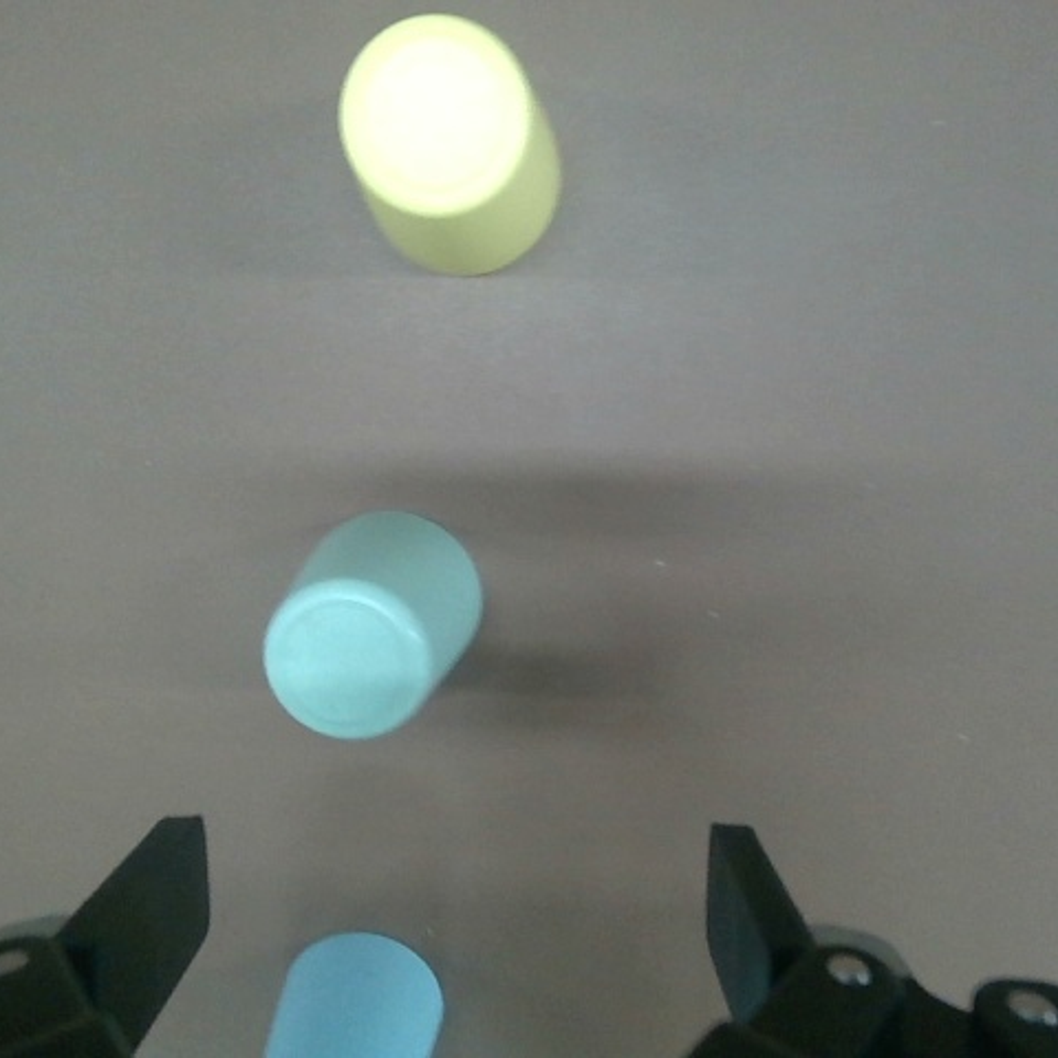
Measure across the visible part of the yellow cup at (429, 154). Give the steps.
Actual span ≈ 5.8 cm
Endpoints: (363, 188), (536, 102)
Span in the image = √((536 − 363)² + (188 − 102)²) = 193 px
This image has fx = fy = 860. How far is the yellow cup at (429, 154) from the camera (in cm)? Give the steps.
Depth = focal length × actual span / span in the image = 860 × 5.8 / 193 = 25.8 cm
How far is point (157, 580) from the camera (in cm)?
36.6
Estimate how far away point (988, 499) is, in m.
0.346
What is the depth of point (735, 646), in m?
0.362
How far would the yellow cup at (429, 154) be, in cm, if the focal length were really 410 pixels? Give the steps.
Depth = focal length × actual span / span in the image = 410 × 5.8 / 193 = 12.3 cm
